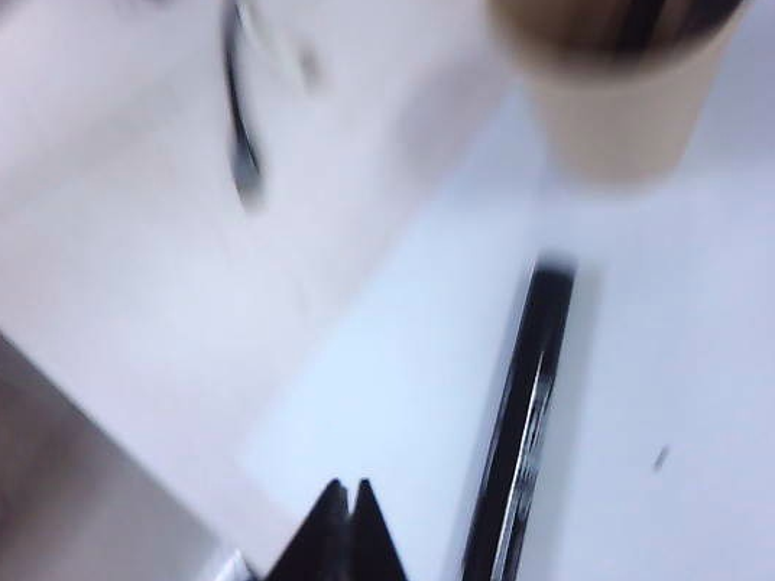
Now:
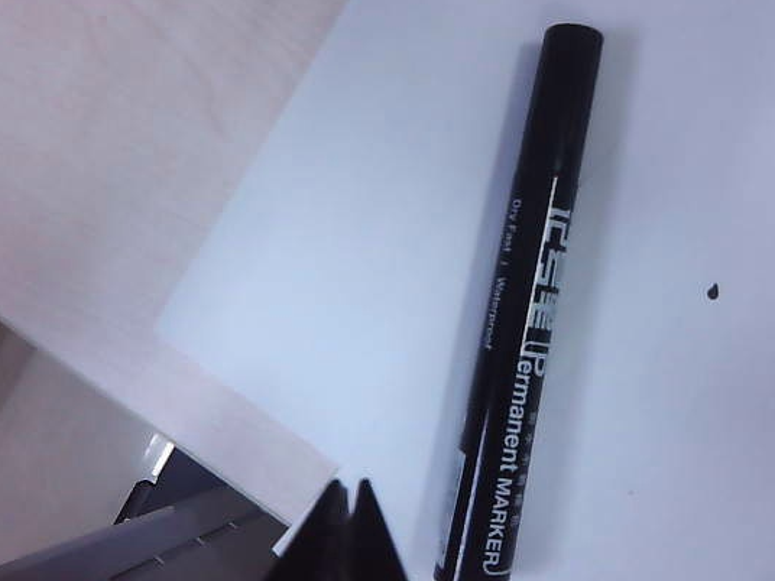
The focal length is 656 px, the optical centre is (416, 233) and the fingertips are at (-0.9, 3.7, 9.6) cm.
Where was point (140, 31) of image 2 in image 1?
[262, 255]
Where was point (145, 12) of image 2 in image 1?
[266, 241]
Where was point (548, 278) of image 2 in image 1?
[532, 438]
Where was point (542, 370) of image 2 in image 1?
[525, 515]
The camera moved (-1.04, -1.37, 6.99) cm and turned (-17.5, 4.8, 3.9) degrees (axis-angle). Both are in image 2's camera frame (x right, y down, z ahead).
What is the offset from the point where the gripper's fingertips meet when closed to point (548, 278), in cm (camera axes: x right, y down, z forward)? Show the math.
Same point in image 1: (532, 438)
Lens distortion: small
Corrected for the turn = (532, 438) rotated by (17.5, -4.8, -3.9) degrees = (478, 224)
Parallax in x = 478 - 548 = -70 px
Pixels from centre = 478 - 416 = 62 px
Depth = (focal length * move right - pixels from centre * move ahead) / parallax = (656 * (-1.04) - 62 * 6.99) / (-70) = (-682.24 - 433.38) / (-70) = -1115.62 / (-70) = 15.9 cm
Right of the camera = (x - centre x) * depth / focal length = (548 - 416) * 15.9 / 656 = 3.2 cm
Down from the camera = (y - centre y) * depth / focal length = (278 - 233) * 15.9 / 656 = 1.1 cm
From the fingertips = (right, down, depth) - fingertips = (3.2, 1.1, 15.9) - (-0.9, 3.7, 9.6) = (4.1, -2.6, 6.3) cm
Between the fingers? no
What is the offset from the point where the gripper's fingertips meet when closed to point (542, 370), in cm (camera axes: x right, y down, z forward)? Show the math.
Same point in image 1: (525, 515)
Lens distortion: small
Corrected for the turn = (525, 515) rotated by (17.5, -4.8, -3.9) degrees = (474, 292)
Parallax in y = 292 - 370 = -78 px
Pixels from centre = 292 - 233 = 59 px
Depth = (focal length * move down - pixels from centre * move ahead) / parallax = (656 * (-1.37) - 59 * 6.99) / (-78) = (-898.72 - 412.41) / (-78) = -1311.13 / (-78) = 16.8 cm
Right of the camera = (x - centre x) * depth / focal length = (542 - 416) * 16.8 / 656 = 3.2 cm
Down from the camera = (y - centre y) * depth / focal length = (370 - 233) * 16.8 / 656 = 3.5 cm
From the fingertips = (right, down, depth) - fingertips = (3.2, 3.5, 16.8) - (-0.9, 3.7, 9.6) = (4.1, -0.2, 7.2) cm
Between the fingers? no
